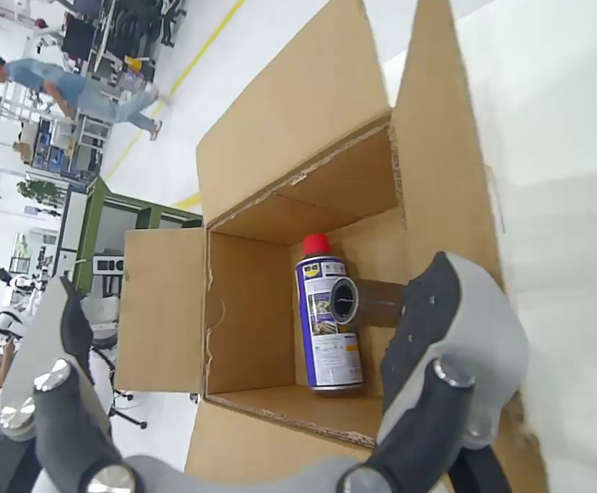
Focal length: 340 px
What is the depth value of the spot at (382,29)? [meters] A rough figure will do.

1.47 m

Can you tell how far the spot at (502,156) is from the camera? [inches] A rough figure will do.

14 in

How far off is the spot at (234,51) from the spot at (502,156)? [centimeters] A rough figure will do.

268 cm

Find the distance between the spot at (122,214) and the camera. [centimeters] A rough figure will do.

181 cm

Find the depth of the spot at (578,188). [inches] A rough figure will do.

12 in

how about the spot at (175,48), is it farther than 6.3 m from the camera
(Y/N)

N

